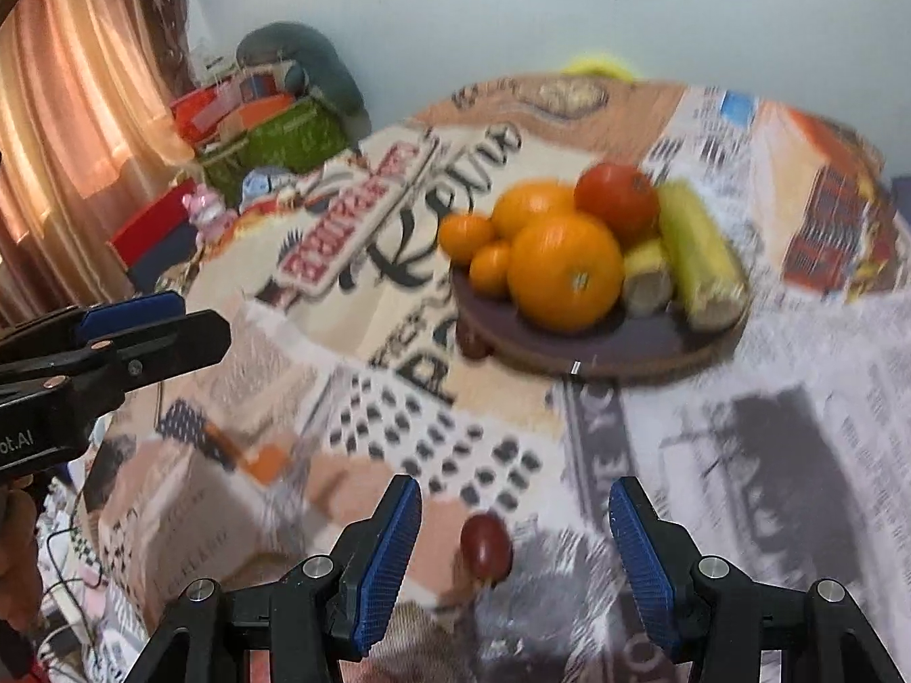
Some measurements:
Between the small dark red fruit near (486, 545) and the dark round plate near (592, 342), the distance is 127 mm.
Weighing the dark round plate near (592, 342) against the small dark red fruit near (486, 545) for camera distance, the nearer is the small dark red fruit.
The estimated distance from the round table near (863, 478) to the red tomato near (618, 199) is 199 mm.
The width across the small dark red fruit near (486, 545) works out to 20 mm.
